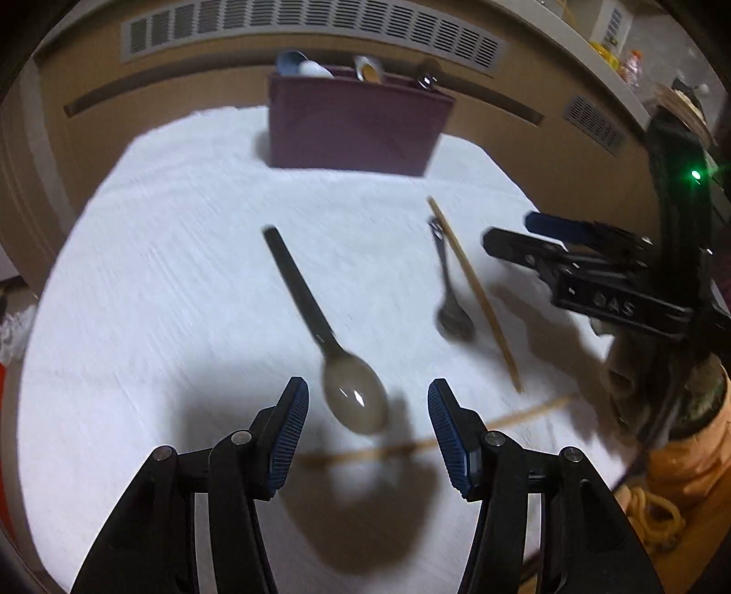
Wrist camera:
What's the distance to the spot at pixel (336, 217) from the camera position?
Its depth is about 22.4 cm.
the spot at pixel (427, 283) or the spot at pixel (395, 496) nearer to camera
The spot at pixel (395, 496) is closer.
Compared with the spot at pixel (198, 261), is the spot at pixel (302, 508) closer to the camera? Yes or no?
yes
